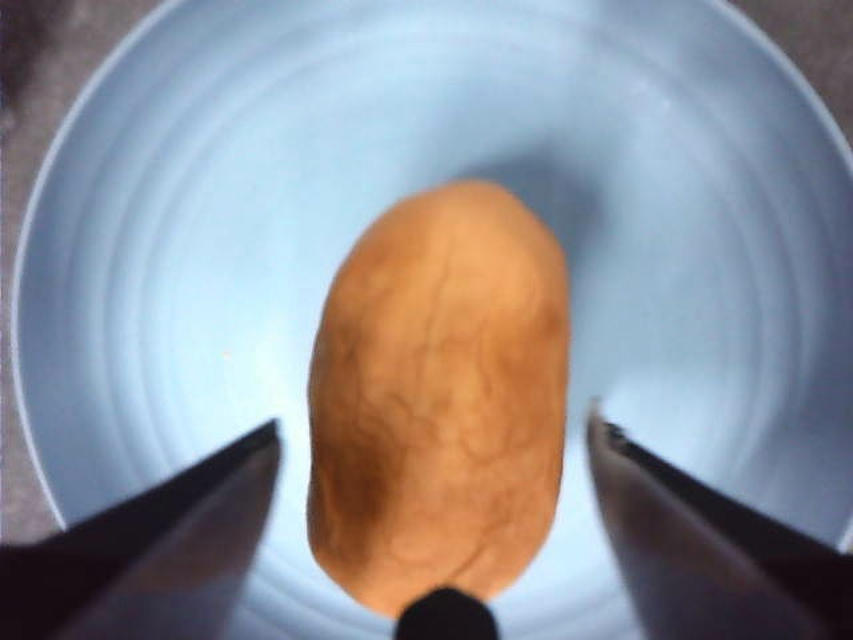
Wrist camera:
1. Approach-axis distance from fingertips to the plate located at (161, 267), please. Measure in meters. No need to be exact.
It's 0.04 meters.
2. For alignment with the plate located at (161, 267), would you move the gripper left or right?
The plate located at (161, 267)? left.
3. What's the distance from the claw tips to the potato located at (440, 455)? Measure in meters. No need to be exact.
The potato located at (440, 455) is 0.03 meters away.
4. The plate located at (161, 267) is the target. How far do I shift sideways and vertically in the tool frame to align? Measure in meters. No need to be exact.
You'd move 0.07 meters left and 0.03 meters up.
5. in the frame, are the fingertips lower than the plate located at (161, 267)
Yes.
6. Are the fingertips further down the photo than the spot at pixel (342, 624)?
No.
